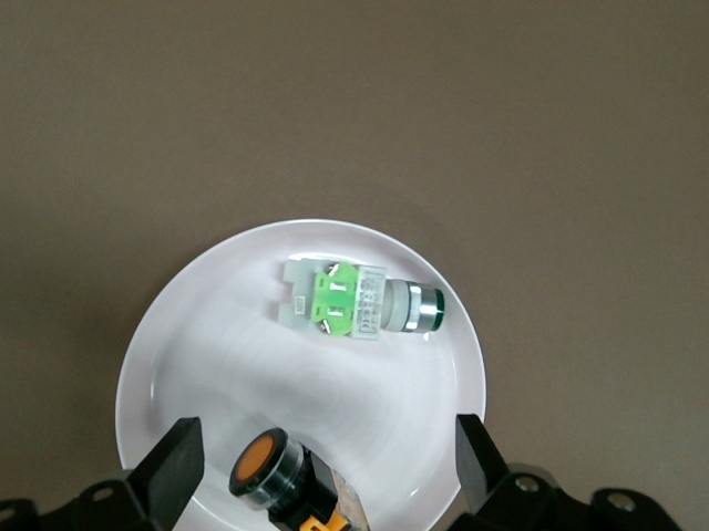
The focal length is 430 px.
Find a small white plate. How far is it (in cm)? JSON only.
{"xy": [372, 406], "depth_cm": 23.5}
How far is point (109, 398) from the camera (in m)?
0.209
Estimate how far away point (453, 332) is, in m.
0.237
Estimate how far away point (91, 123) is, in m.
0.209
